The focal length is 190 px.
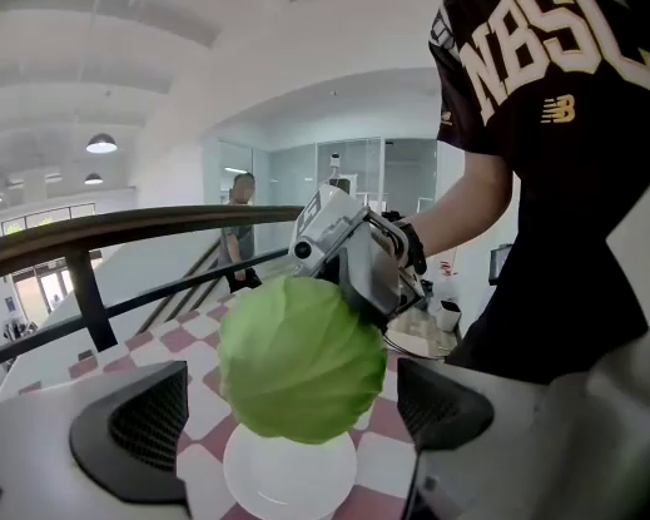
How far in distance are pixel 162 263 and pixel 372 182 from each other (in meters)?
3.654

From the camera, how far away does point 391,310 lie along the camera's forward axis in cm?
8.0

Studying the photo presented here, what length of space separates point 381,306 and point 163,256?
7.505ft

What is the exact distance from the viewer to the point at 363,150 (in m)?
3.428

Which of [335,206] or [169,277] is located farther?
[169,277]

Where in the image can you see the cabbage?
(302, 360)

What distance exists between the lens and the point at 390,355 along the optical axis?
0.361 m

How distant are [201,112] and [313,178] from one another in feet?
8.237

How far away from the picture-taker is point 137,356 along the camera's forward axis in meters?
0.236

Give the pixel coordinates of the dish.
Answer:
(288,488)

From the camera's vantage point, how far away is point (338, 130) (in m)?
3.334

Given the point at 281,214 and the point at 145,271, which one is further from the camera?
the point at 145,271

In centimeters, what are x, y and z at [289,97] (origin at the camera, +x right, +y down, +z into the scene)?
(-31.4, -174.7, 166.9)

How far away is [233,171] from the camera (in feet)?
11.526

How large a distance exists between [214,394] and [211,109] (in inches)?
135.71

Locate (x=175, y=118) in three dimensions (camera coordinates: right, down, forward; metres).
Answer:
(-2.652, -2.749, 2.444)

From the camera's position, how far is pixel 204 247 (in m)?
2.068

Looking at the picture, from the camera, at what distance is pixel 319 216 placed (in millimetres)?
171

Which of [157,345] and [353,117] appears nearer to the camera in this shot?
[157,345]
